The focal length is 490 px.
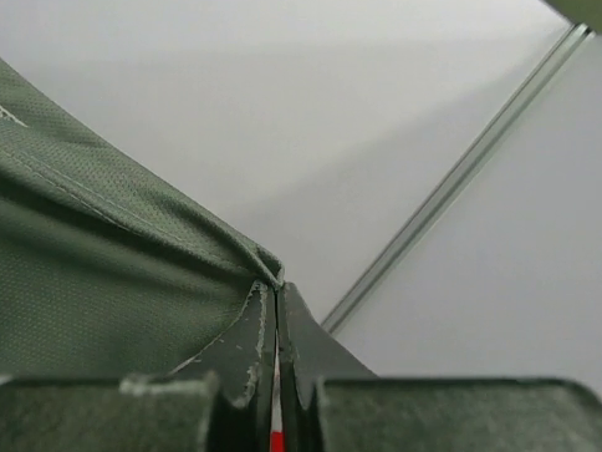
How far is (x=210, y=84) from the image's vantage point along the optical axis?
0.736 meters

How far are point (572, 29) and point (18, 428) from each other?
821 mm

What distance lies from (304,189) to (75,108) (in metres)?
0.386

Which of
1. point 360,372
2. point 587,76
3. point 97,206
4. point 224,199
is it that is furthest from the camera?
point 224,199

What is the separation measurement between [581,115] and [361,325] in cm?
43.8

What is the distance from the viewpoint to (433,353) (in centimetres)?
64.6

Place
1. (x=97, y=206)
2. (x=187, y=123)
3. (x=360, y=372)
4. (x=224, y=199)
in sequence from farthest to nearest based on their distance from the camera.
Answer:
(x=224, y=199) > (x=187, y=123) > (x=97, y=206) > (x=360, y=372)

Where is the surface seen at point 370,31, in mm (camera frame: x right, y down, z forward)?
(99, -280, 705)

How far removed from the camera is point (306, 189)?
80.1 centimetres

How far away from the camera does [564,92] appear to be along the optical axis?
2.208 ft

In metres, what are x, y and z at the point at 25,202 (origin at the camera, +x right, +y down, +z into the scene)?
(-0.086, -0.007, 0.148)

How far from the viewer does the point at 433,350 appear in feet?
2.127

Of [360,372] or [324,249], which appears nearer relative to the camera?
[360,372]

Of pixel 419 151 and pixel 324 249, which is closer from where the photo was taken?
pixel 419 151

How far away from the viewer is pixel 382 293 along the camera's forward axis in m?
0.803

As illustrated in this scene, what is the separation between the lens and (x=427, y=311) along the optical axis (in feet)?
2.275

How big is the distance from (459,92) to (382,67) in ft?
0.403

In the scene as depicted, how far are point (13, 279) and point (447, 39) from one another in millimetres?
694

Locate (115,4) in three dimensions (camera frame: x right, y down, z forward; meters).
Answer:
(-0.270, -0.322, 0.693)

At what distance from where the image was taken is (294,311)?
0.111 meters

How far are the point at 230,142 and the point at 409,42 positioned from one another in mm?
306

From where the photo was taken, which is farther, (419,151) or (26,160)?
(419,151)

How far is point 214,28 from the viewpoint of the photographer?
0.705 m
